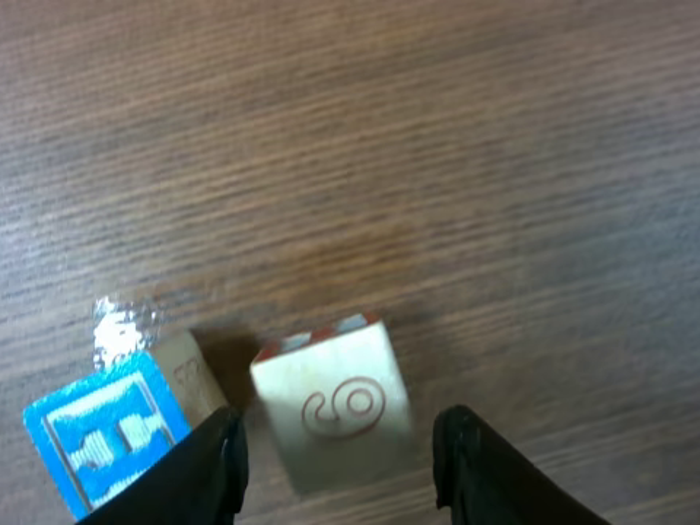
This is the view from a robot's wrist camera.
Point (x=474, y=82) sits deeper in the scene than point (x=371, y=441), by 3.3cm.
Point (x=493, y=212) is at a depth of 13.2cm.
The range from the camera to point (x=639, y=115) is 13.4cm.
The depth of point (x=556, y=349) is 13.2cm.
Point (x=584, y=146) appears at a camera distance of 13.3cm.
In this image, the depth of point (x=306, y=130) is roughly 13.1cm.
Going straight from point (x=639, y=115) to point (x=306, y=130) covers 9.4cm.
